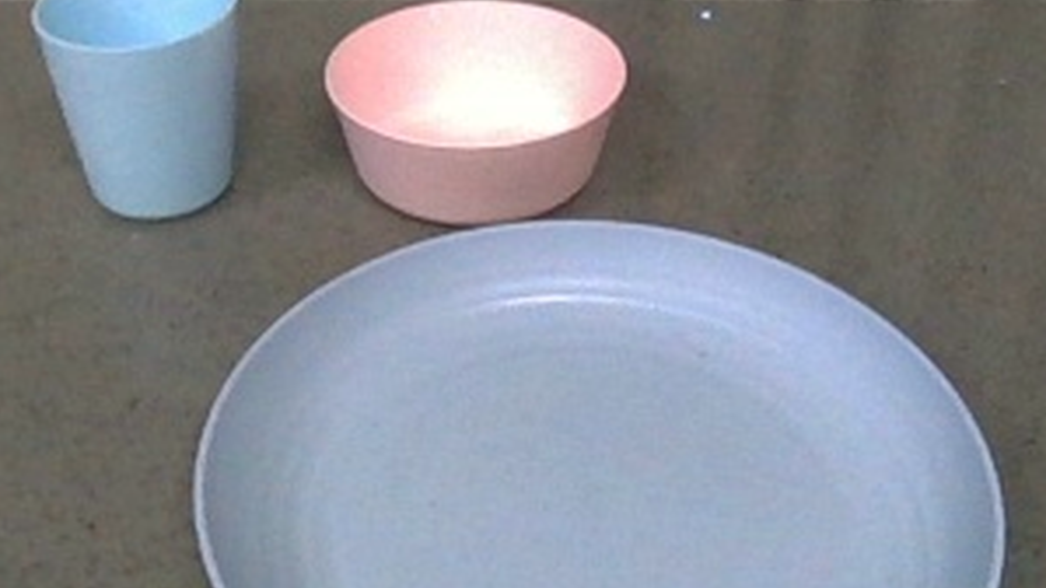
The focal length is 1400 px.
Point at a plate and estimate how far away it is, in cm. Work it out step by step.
Position in the image: (606, 519)
Edge pixels: (197, 518), (1002, 518)
Span in pixels = 1002 - 197 = 805 px
True span ~ 21.4 cm
Distance from the camera = focal length * true span / span in pixels = 1400 * 21.4 / 805 = 37.2 cm
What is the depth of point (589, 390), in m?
0.45
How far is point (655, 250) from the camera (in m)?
0.48
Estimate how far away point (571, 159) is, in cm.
52.6
